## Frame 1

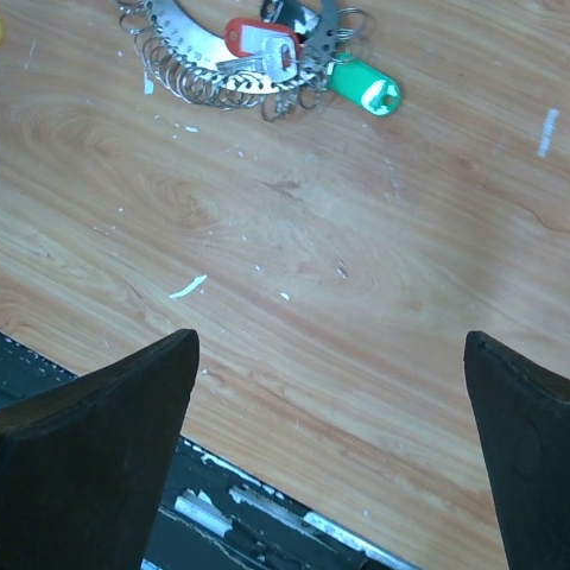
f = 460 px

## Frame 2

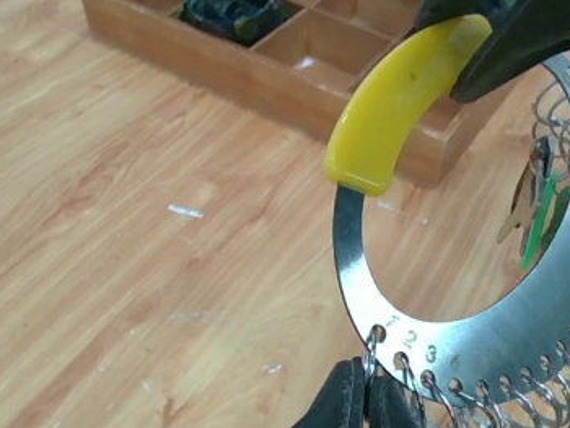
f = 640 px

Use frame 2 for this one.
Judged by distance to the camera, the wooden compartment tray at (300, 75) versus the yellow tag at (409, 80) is farther.
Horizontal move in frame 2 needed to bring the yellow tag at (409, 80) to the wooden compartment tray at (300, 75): left.
